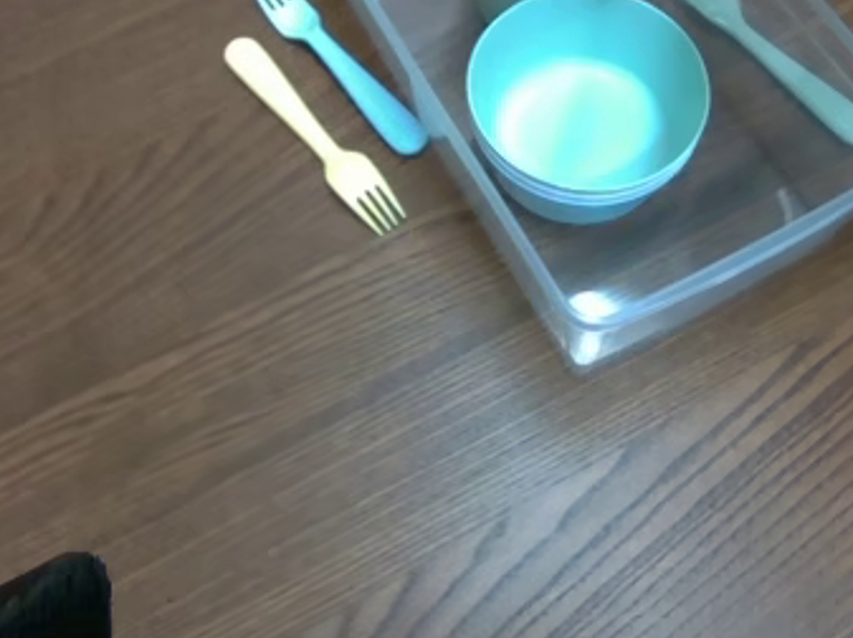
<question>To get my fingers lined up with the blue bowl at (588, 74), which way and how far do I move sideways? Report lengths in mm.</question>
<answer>right: 41</answer>
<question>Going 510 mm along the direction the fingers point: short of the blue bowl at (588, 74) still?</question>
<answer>No</answer>
